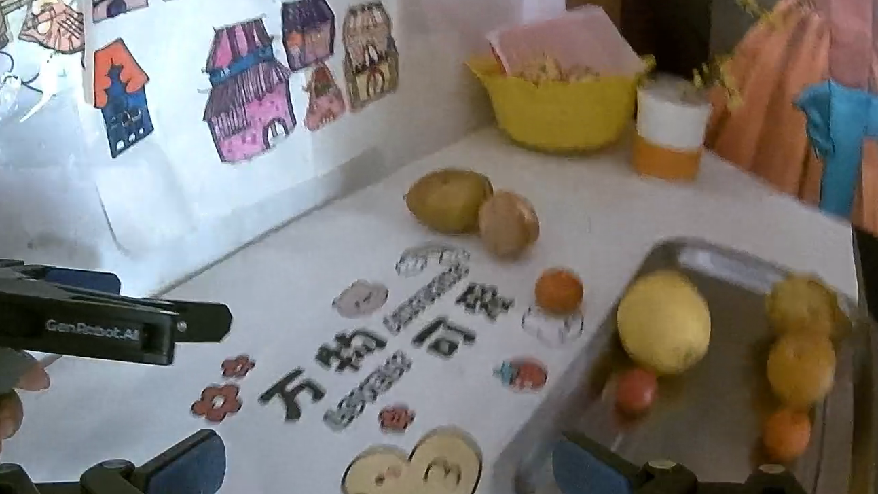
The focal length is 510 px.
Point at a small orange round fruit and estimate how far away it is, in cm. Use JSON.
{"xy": [558, 289], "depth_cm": 32.0}
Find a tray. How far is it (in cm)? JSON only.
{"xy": [705, 418], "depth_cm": 24.7}
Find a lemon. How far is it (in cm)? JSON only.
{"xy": [663, 317], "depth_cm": 25.6}
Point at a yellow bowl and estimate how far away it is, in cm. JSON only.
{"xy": [558, 117], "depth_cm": 49.3}
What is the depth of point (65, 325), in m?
0.157
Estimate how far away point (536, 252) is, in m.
0.394
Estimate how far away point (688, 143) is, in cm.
44.2
